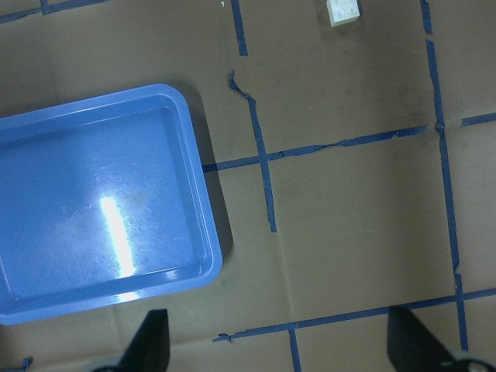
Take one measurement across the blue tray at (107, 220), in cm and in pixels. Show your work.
Actual span: about 26.3 cm
Edge pixels: (72, 103), (113, 303)
Apparent span = sqrt((113 - 72)^2 + (303 - 103)^2) = 204 px
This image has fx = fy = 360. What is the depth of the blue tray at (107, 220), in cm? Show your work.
Distance from the camera = focal length * actual span / apparent span = 360 * 26.3 / 204 = 46.4 cm
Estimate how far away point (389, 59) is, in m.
0.464
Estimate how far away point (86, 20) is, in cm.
46.3
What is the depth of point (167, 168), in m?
0.484
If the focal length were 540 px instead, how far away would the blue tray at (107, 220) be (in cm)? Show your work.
Distance from the camera = focal length * actual span / apparent span = 540 * 26.3 / 204 = 69.6 cm
